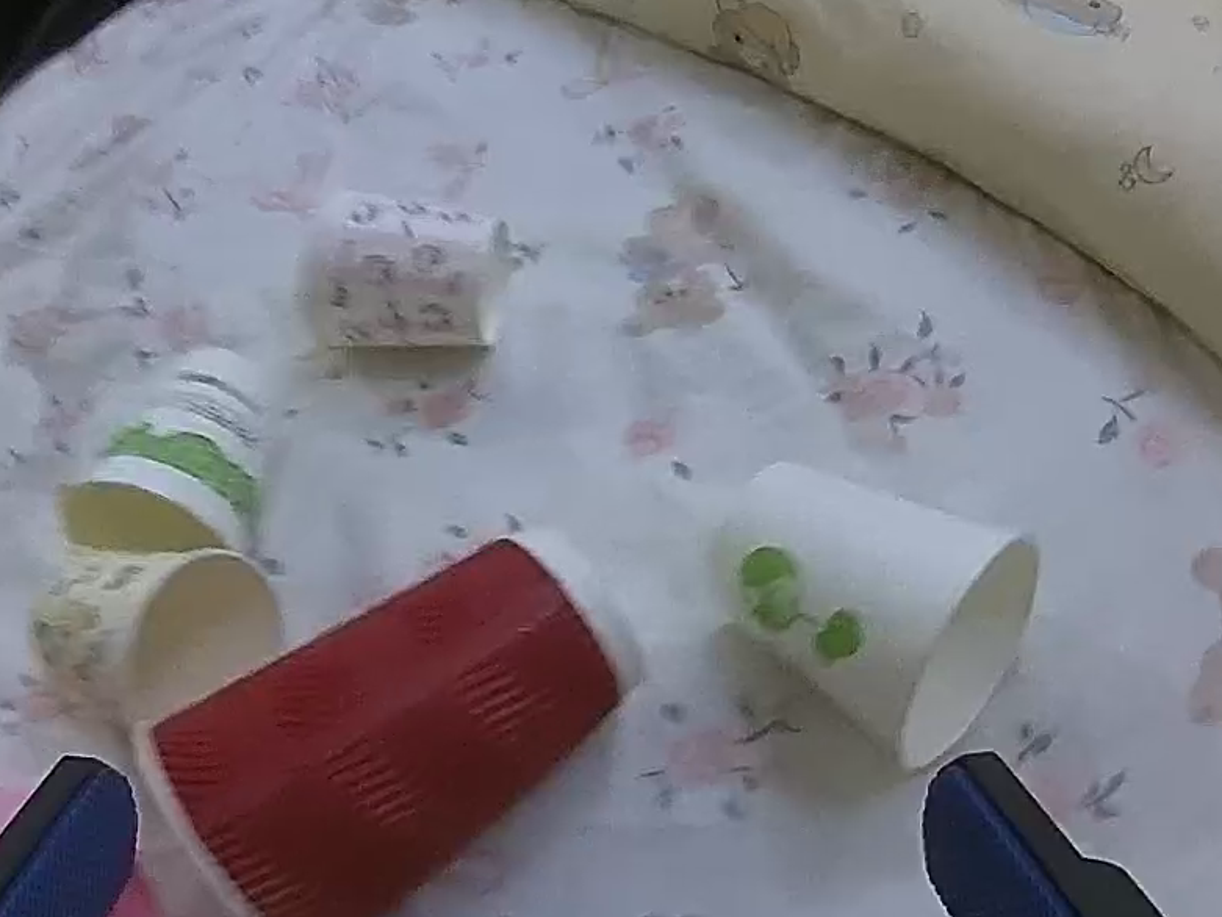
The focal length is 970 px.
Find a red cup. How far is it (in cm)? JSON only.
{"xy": [329, 780], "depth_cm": 23.0}
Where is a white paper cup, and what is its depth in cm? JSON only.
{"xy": [894, 604], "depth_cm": 23.2}
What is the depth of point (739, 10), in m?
0.418
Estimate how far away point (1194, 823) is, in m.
0.219
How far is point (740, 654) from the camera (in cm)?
30.0
